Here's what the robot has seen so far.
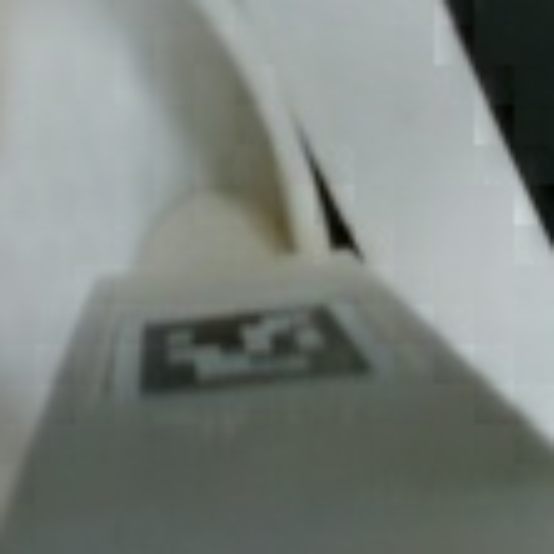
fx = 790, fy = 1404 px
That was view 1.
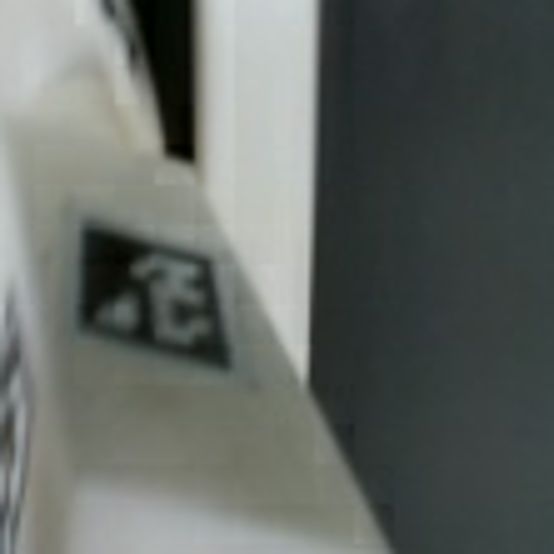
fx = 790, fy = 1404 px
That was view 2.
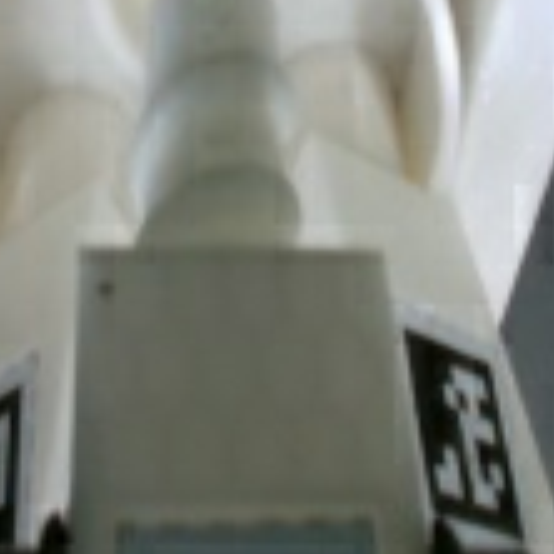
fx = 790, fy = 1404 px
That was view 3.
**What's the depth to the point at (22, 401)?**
5.4 inches

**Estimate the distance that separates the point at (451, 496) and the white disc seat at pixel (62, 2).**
3.5 inches

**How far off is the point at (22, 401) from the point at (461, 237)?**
3.4 inches

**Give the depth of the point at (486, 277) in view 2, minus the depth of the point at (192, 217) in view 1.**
2.7 inches

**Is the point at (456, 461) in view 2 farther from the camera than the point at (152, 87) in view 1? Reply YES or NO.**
YES

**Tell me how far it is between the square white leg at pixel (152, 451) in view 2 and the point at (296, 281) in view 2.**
2.7 inches

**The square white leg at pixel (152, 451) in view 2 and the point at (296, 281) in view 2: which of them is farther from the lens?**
The point at (296, 281) in view 2

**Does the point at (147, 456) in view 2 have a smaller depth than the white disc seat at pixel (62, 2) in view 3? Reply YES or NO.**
YES

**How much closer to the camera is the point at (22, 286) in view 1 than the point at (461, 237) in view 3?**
1.3 inches

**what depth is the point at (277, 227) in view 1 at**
4.7 inches

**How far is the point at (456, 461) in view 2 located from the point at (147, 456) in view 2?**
5.1 inches

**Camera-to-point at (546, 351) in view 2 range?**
7.9 inches

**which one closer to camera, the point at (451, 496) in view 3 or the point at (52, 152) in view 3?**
The point at (451, 496) in view 3

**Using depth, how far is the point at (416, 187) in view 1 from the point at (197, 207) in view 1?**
1.4 inches

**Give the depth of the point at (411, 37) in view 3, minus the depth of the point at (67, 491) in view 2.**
2.9 inches

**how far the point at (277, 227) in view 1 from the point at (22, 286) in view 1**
1.7 inches

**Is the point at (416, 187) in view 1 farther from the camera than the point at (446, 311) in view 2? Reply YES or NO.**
NO

